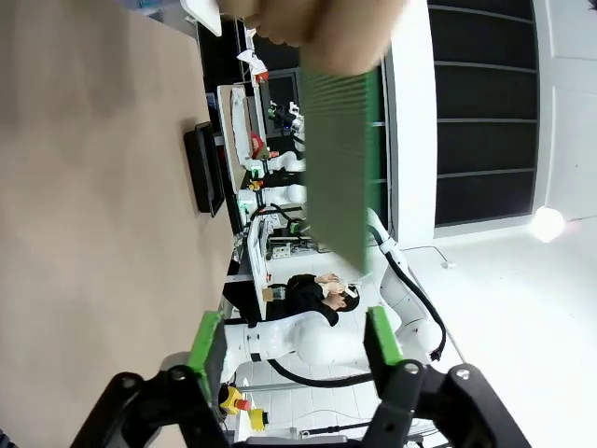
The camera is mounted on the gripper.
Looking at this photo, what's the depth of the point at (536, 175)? approx. 5.132 m
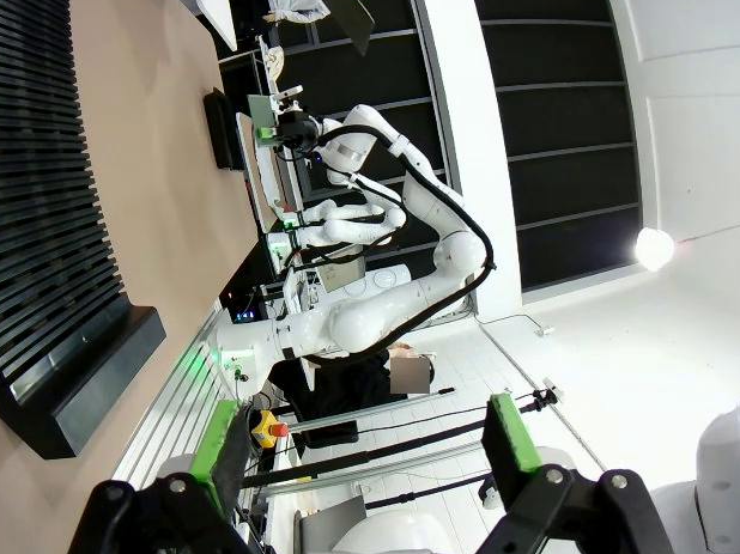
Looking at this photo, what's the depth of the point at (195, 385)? approx. 0.829 m
